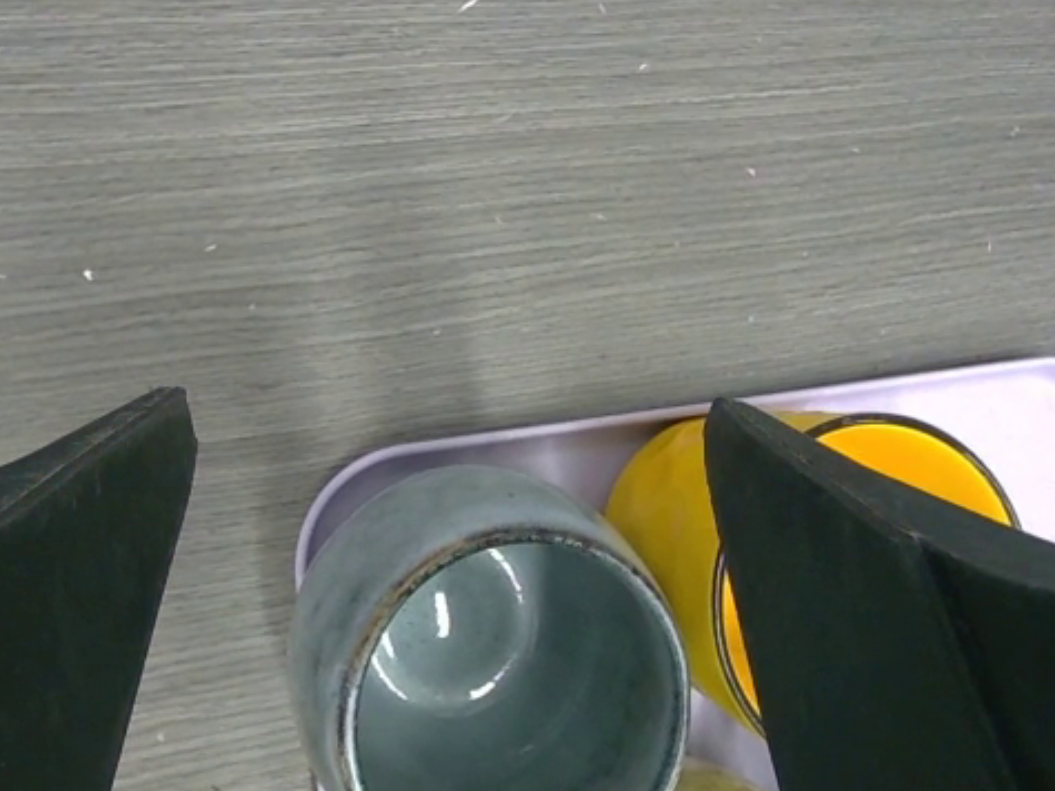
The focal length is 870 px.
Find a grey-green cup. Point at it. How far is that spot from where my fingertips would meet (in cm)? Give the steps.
Where the fingertips would meet: at (447, 412), depth ≈ 14.9 cm
Grey-green cup: at (487, 665), depth ≈ 26.3 cm
Forward = object depth − fingertip depth = 26.3 − 14.9 = 11.4 cm
Right of the fingertips ≈ 1.0 cm
Down from the fingertips ≈ 9.0 cm
Distance = √(forward² + right² + down²) = √(11.4² + 1.0² + 9.0²) = 14.6 cm
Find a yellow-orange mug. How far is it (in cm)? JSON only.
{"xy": [660, 507], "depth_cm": 24.0}
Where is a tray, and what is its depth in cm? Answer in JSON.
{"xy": [1049, 425], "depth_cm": 32.4}
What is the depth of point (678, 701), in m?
0.195
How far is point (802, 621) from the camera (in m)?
0.108
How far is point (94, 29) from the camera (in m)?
0.266
